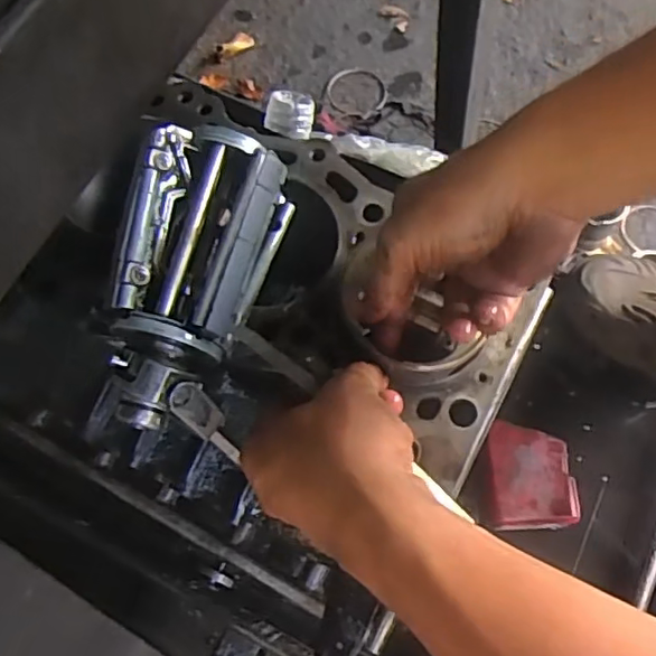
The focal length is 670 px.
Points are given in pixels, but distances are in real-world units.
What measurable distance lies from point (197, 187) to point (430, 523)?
225mm

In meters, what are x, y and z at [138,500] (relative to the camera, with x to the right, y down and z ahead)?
(-0.195, 0.177, 0.688)

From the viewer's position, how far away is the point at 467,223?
0.301 meters

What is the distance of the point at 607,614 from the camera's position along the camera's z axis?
0.217 m

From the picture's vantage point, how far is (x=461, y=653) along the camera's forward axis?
21.6cm

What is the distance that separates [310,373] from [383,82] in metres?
0.883

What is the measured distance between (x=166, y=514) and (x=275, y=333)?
0.359 m

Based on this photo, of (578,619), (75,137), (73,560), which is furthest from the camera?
(73,560)

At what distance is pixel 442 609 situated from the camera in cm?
22.2

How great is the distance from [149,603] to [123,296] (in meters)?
0.591

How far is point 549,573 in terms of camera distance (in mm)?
235

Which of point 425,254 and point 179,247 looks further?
point 179,247

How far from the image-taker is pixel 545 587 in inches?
8.87

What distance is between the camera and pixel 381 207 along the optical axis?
43.6 cm

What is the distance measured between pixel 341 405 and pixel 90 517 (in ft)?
1.681

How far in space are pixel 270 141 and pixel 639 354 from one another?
0.502 m

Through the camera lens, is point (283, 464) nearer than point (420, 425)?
Yes

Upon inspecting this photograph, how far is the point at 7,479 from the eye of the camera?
71.4 cm

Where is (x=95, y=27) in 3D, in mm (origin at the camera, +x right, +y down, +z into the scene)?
(-51, -67, 149)

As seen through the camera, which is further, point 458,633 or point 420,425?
point 420,425

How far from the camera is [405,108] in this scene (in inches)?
42.79

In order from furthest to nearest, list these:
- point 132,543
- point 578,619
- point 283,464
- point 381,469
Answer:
1. point 132,543
2. point 283,464
3. point 381,469
4. point 578,619

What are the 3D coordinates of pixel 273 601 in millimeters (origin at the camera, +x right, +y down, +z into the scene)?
(-55, 277, 678)
